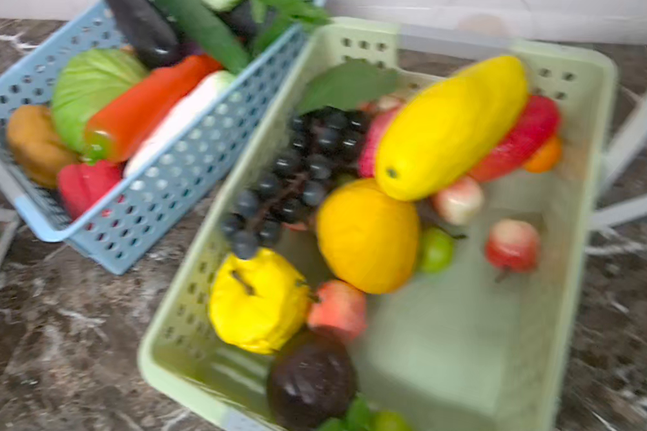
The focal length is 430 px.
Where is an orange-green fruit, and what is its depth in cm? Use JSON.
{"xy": [365, 224], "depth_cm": 27.2}
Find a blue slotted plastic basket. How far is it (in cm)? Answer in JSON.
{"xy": [124, 224], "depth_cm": 34.3}
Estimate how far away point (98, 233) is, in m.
0.33
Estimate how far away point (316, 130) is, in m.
0.31
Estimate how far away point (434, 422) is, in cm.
27.6
